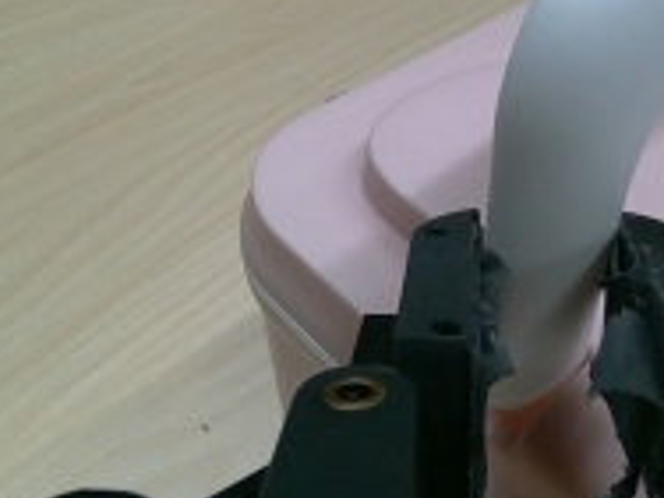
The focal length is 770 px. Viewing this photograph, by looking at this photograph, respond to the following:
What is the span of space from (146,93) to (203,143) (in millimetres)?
48

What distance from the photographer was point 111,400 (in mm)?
293

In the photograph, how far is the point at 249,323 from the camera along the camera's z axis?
0.31 metres

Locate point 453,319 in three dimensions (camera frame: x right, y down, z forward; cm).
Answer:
(1.3, 0.7, 7.9)

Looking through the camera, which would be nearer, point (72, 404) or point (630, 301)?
point (630, 301)

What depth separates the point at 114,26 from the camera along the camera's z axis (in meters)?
0.44

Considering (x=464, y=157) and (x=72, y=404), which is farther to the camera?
(x=72, y=404)

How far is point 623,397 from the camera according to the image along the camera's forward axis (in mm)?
77

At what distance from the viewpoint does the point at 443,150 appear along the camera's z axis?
0.515 feet

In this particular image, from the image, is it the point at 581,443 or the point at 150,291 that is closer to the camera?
the point at 581,443

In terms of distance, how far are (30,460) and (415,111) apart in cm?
19.2

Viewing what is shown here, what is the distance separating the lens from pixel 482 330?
8.3 centimetres

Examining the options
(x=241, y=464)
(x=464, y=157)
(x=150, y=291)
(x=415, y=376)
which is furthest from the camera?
(x=150, y=291)

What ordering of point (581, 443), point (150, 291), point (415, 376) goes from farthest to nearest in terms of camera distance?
point (150, 291) > point (581, 443) > point (415, 376)

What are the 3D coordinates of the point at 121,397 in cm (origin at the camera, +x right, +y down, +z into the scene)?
(-7.3, 5.3, 29.4)

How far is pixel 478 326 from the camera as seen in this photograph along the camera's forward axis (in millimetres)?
81

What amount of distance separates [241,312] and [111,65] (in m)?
0.17

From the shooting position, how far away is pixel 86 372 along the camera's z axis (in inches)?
11.84

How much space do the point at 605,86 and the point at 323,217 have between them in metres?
0.08

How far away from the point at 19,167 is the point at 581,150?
329 mm

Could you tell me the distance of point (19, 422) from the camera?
29.0 cm

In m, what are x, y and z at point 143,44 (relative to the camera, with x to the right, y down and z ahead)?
(-0.097, -0.108, 0.429)

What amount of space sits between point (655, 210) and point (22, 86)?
0.34 metres
